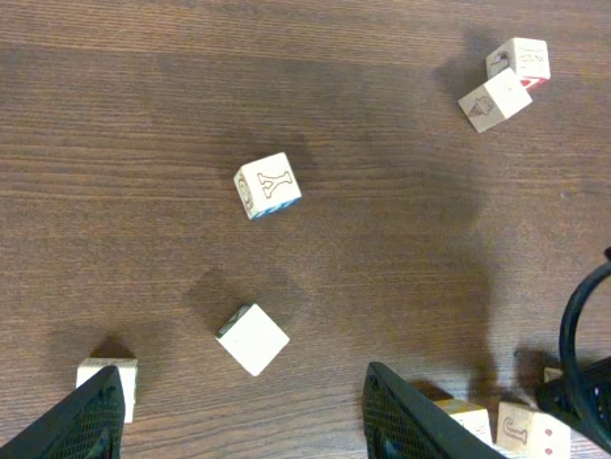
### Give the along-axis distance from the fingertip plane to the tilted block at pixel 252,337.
The approach depth from the fingertips to the tilted block at pixel 252,337 is about 12.6 centimetres.

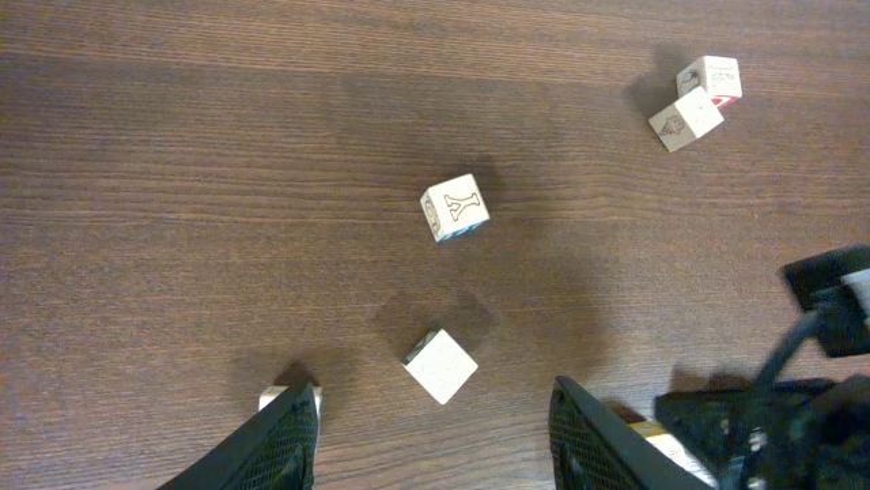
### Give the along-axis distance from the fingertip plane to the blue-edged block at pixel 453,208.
The approach depth from the fingertips to the blue-edged block at pixel 453,208 is about 17.8 centimetres.

